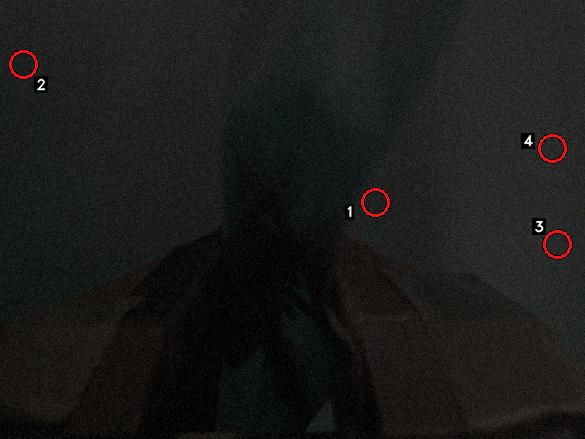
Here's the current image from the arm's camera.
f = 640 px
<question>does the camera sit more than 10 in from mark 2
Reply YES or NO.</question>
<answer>NO.</answer>
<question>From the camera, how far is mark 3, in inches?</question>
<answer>6 in.</answer>
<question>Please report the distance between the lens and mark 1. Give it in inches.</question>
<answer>7 in.</answer>
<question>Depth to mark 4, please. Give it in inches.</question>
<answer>7 in.</answer>
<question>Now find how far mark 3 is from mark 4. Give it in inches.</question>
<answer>1 in.</answer>
